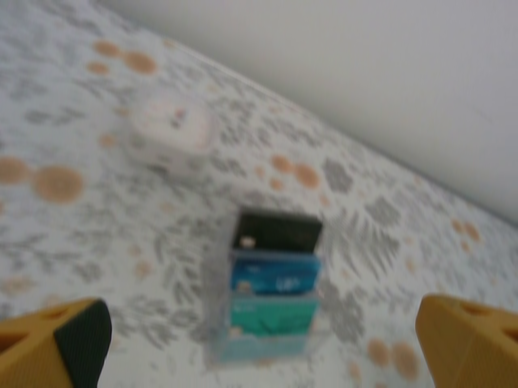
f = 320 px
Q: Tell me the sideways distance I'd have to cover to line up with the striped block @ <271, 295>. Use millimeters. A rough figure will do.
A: Right 10 mm
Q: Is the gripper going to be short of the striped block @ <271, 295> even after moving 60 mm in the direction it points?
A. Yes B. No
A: A
